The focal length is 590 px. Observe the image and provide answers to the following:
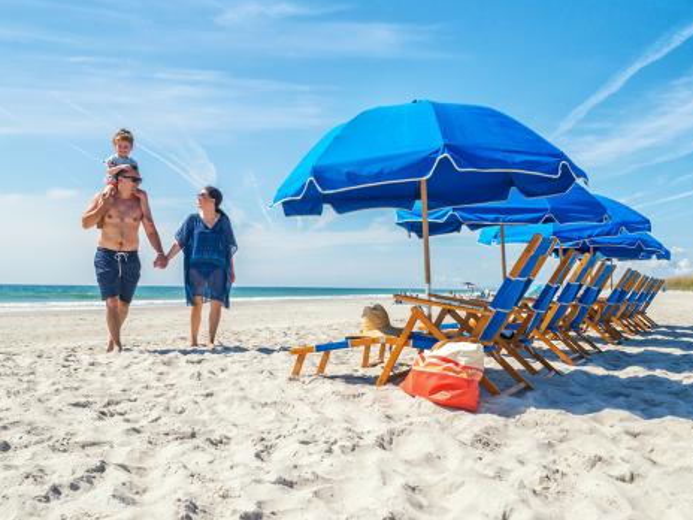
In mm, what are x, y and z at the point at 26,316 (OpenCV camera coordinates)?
(-8052, 1404, 15315)

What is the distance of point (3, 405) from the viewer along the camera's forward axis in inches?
130

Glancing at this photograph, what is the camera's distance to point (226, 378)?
4.16 meters

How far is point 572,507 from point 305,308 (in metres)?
18.0

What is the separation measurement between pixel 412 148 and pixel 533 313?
175 centimetres

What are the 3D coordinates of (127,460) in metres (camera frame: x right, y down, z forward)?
(-0.89, 0.82, 2.48)

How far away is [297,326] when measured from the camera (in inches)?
379

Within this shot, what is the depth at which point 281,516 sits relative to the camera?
6.46ft

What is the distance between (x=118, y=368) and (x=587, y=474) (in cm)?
351

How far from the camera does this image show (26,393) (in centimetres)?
362

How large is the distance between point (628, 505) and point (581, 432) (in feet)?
2.87

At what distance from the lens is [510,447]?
268 cm

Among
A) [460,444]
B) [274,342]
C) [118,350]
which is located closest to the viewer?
[460,444]

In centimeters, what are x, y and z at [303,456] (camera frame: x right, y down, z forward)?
(-18, 83, 252)

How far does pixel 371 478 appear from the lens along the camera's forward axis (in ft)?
7.45

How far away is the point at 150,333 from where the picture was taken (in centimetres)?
901

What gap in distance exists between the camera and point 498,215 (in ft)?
21.6

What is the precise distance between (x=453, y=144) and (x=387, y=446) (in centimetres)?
183

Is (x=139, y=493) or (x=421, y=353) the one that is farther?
(x=421, y=353)

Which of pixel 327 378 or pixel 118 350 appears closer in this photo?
pixel 327 378

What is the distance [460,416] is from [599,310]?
14.8 ft

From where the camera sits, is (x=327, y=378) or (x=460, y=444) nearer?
(x=460, y=444)

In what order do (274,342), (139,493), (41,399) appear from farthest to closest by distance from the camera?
(274,342), (41,399), (139,493)
